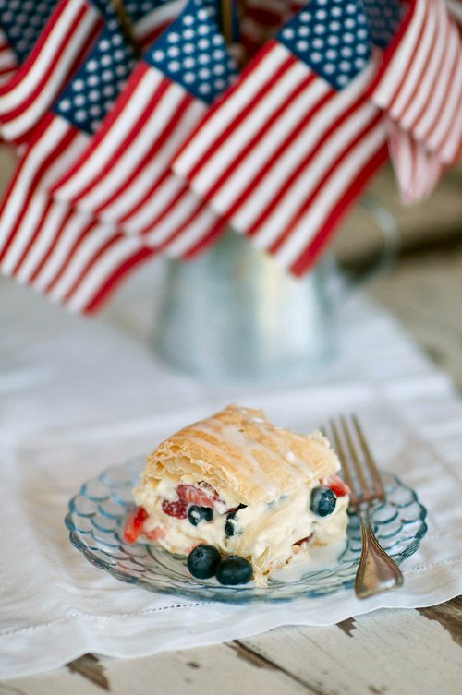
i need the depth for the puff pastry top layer 640 mm
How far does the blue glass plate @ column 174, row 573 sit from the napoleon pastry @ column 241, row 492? 51 mm
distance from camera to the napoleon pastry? 626 mm
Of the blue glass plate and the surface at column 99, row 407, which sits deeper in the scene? The surface at column 99, row 407
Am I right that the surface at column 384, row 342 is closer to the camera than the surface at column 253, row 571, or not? No
